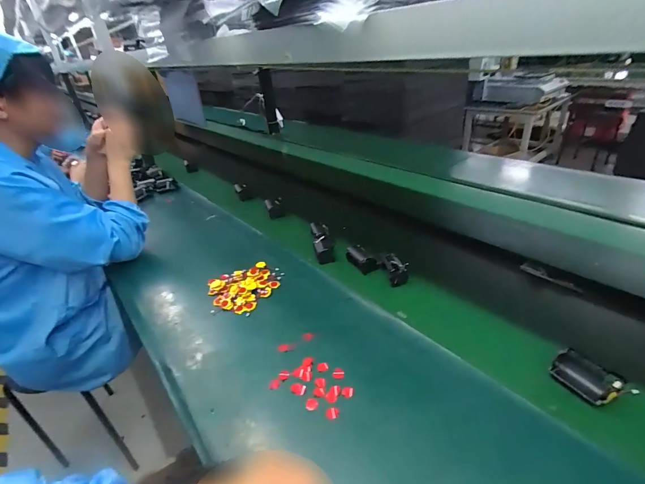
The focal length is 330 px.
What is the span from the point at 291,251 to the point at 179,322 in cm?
30.2

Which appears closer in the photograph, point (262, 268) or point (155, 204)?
point (262, 268)

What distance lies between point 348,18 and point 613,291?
2.146ft

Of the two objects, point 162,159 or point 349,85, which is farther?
point 349,85

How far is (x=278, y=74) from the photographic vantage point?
231.4cm

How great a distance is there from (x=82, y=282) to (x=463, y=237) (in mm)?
981

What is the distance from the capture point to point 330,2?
41.5 centimetres

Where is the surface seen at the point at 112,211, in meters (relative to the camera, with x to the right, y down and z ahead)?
(-0.534, -0.078, 0.833)

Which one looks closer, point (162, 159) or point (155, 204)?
point (155, 204)

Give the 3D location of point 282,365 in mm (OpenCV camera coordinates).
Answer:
(-64, 199, 528)

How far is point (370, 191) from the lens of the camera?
122.8 cm

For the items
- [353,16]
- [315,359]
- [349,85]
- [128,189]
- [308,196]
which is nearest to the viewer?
[353,16]

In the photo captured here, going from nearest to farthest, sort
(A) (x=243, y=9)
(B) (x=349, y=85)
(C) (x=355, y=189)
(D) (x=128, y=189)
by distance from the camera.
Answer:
(A) (x=243, y=9), (D) (x=128, y=189), (C) (x=355, y=189), (B) (x=349, y=85)

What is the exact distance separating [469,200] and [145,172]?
4.294 ft

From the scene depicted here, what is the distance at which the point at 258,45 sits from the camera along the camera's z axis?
24.29 inches

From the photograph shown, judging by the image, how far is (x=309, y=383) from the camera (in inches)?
19.48

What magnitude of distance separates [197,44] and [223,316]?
0.614m

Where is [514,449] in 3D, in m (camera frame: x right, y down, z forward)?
(0.212, 0.229, 0.363)

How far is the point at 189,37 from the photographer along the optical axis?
792 millimetres

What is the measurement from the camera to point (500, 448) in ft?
1.208

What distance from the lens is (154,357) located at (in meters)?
0.583

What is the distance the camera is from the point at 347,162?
1.431 metres

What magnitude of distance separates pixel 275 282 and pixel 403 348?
313 millimetres
